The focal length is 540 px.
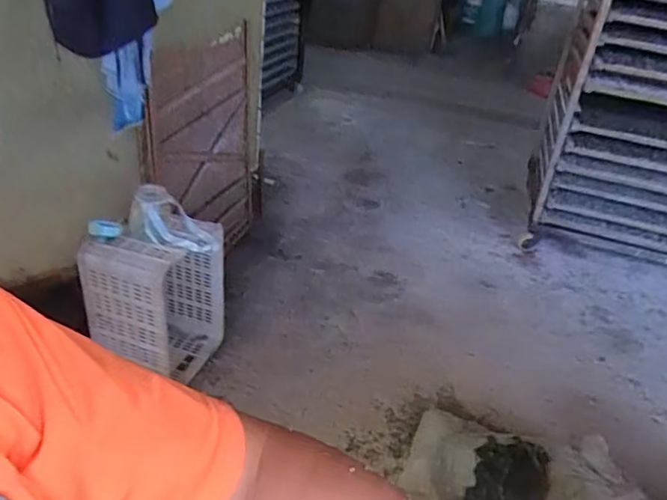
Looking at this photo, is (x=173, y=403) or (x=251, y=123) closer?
(x=173, y=403)

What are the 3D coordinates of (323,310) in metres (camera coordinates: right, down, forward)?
(-0.040, 0.246, 2.205)

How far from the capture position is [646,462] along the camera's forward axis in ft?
6.05

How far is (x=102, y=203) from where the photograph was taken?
5.045ft

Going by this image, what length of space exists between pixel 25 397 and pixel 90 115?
4.164 feet

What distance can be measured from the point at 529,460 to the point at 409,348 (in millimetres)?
771

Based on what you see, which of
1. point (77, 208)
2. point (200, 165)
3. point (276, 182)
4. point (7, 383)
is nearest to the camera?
point (7, 383)

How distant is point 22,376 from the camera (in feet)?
0.73

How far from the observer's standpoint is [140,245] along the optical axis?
1.49 m

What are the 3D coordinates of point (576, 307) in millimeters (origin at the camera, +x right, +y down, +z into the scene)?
(1167, 276, 2594)

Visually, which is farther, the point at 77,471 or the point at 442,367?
the point at 442,367

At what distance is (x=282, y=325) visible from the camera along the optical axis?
2.10 metres

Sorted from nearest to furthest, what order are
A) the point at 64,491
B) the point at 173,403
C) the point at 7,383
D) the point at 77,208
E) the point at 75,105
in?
1. the point at 7,383
2. the point at 64,491
3. the point at 173,403
4. the point at 75,105
5. the point at 77,208

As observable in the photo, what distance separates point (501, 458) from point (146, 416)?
1.30 metres

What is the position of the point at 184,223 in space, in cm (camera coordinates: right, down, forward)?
(-43.3, -7.7, 156.7)

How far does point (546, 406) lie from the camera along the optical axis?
194.7cm

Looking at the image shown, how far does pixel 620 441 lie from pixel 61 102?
2031 millimetres

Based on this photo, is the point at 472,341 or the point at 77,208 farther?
the point at 472,341

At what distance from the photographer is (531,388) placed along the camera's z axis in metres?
2.01

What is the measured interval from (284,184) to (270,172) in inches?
3.83

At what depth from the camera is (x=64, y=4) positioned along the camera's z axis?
3.860 feet

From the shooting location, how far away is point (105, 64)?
1.31m

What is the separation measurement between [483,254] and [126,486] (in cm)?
272.3
